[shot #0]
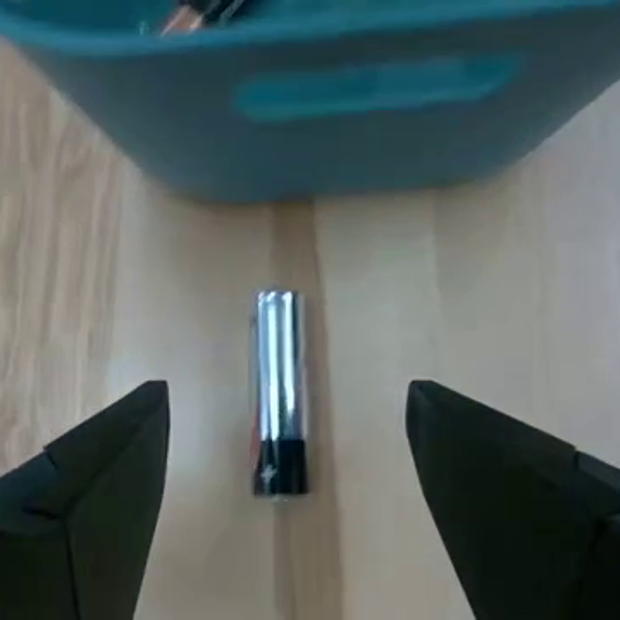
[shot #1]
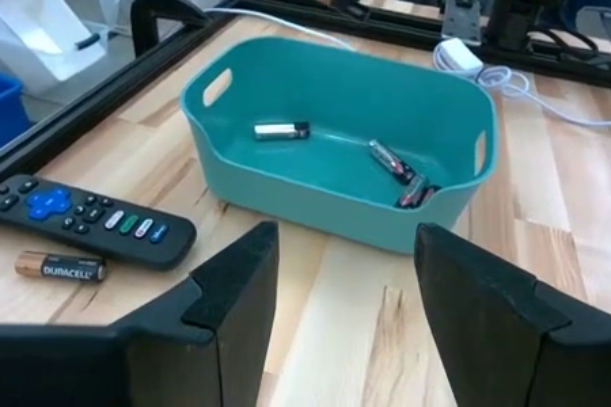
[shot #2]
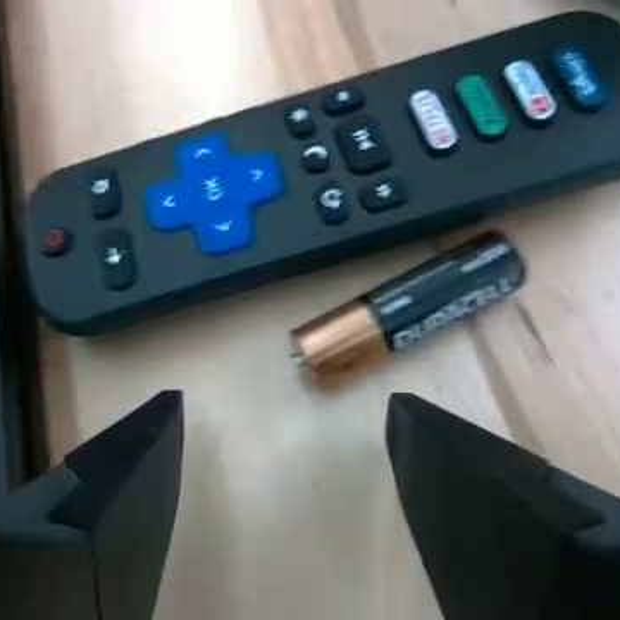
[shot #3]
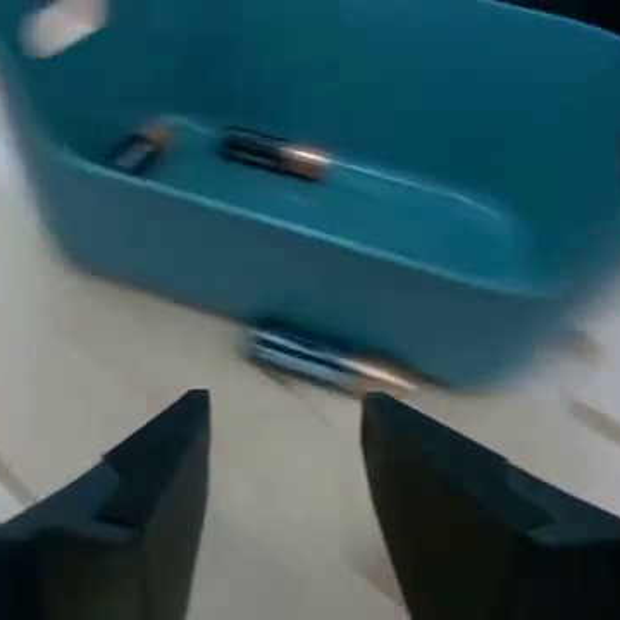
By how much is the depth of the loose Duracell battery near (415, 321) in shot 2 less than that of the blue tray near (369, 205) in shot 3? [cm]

13.7 cm

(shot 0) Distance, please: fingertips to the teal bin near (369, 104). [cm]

6.0 cm

